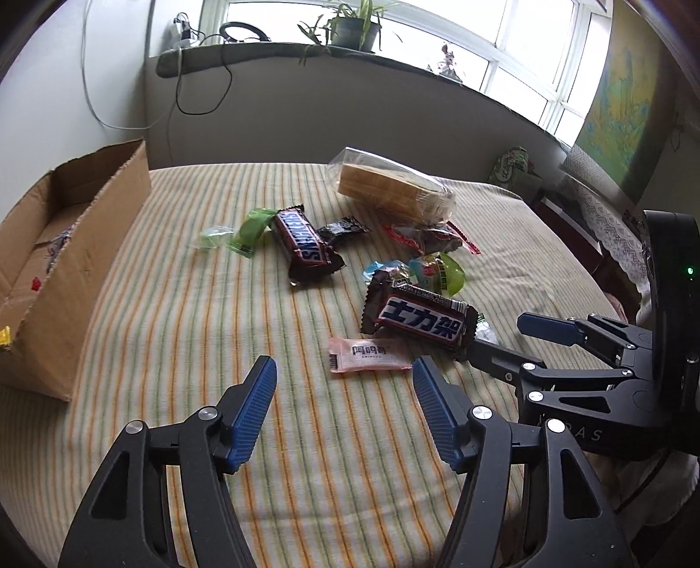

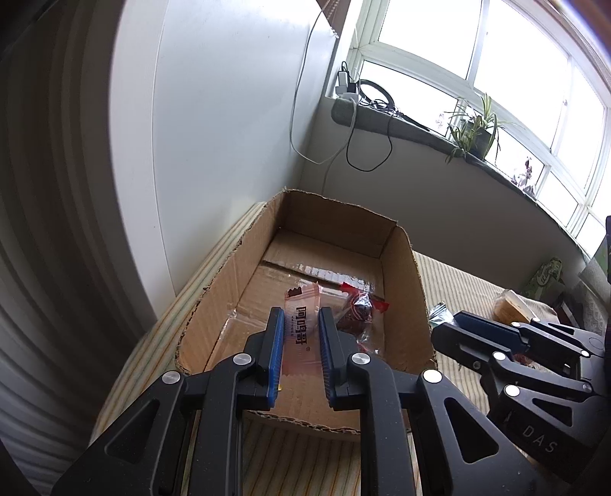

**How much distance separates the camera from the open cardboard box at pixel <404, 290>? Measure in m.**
Somewhere near 0.230 m.

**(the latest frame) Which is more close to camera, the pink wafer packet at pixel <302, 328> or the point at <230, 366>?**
Looks like the point at <230, 366>.

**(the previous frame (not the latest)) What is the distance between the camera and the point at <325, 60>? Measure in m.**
It's about 0.482 m away.

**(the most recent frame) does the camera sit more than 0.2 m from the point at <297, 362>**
No.

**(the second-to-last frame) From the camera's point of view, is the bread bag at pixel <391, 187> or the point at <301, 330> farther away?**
The bread bag at pixel <391, 187> is farther.

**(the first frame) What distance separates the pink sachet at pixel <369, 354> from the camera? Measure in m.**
That's 0.151 m.

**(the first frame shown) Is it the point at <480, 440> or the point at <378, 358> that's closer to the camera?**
It's the point at <480, 440>.

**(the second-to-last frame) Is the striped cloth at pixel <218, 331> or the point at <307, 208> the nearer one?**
The striped cloth at pixel <218, 331>, by the look of it.

